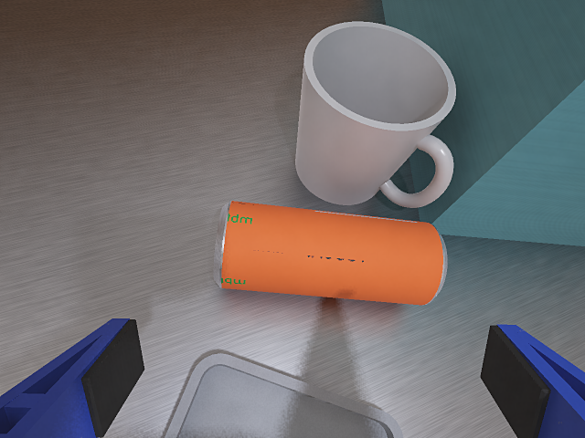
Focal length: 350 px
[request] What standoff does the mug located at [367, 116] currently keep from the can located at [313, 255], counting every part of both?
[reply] approx. 1.2 centimetres
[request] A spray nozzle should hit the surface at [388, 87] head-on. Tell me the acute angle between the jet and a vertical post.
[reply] approx. 85 deg
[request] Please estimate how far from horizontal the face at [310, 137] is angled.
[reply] approx. 84 deg
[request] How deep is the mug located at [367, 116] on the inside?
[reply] approx. 8.9 centimetres
